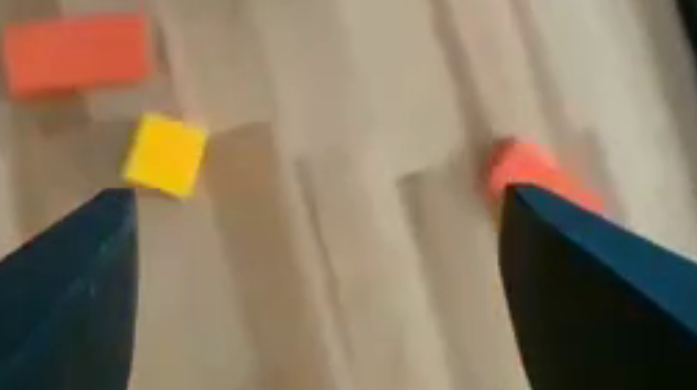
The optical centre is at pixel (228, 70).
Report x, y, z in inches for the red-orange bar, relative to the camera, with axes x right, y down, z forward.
(-2.8, -0.2, 15.3)

